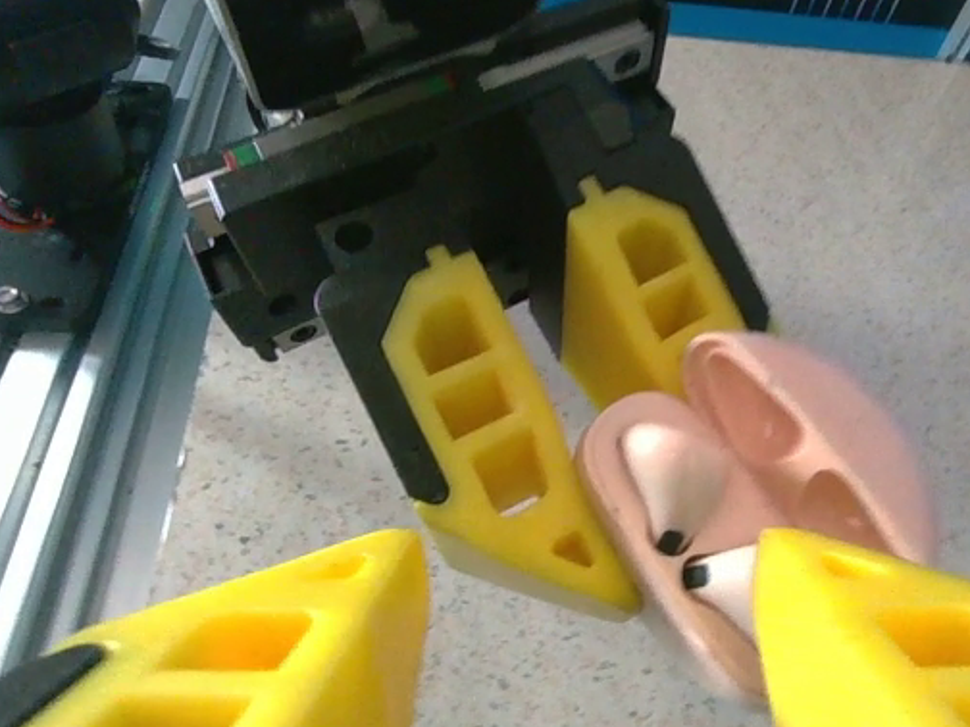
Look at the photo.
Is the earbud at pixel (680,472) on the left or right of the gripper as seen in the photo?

Right

